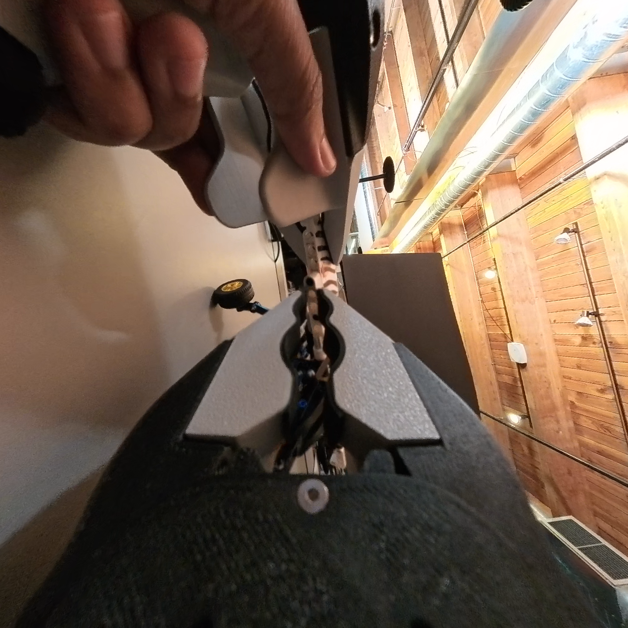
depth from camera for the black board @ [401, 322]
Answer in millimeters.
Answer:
566 millimeters
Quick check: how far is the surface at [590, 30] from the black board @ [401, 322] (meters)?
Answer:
2.46 meters
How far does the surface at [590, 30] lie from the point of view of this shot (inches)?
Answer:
62 inches
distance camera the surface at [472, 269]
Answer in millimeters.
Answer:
4403 millimeters
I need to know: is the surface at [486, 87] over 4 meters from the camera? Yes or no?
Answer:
no
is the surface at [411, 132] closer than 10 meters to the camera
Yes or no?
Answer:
yes
